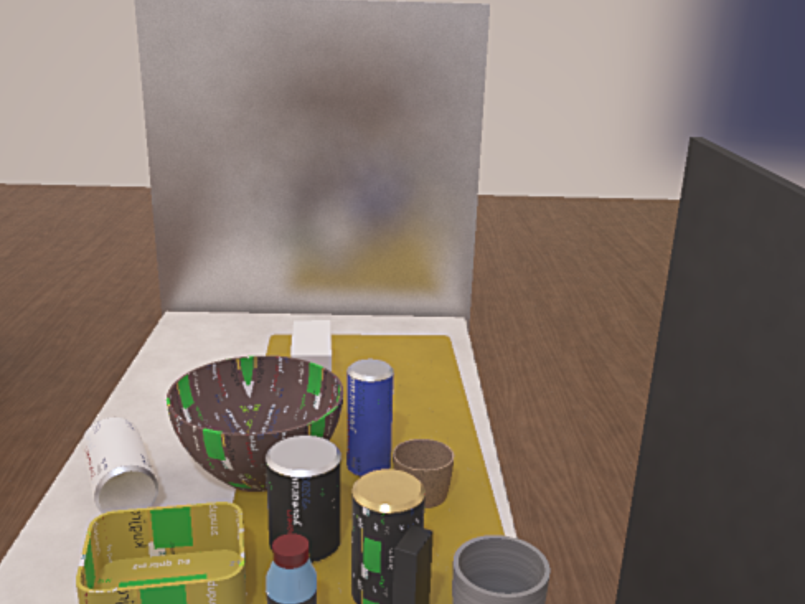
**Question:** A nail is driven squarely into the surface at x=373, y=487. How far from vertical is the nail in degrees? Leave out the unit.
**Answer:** 0

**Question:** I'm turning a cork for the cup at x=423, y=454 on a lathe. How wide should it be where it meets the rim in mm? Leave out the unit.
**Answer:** 65

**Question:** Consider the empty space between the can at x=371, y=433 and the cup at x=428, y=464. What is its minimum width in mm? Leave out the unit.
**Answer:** 20

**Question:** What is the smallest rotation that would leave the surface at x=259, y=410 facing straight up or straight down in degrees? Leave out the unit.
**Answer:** 57

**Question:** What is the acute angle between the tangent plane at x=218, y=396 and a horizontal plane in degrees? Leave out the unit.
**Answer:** 68

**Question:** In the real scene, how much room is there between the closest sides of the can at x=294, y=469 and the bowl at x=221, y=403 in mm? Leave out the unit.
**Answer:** 16

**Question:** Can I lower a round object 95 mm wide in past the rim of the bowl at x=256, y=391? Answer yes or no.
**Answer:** Yes

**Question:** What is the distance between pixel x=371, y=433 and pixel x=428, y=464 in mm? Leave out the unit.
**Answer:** 79

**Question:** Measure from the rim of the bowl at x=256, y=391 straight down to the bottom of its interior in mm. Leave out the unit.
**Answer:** 102

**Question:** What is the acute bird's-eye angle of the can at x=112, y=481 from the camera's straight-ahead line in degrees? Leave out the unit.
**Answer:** 26

